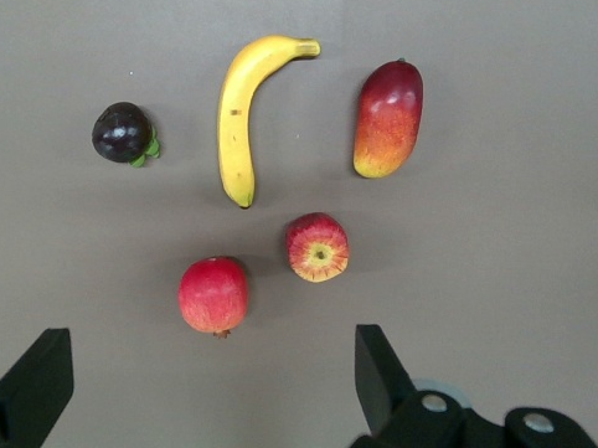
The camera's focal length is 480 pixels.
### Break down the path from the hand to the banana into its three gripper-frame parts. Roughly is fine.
Right: 3 cm, up: 13 cm, forward: 33 cm

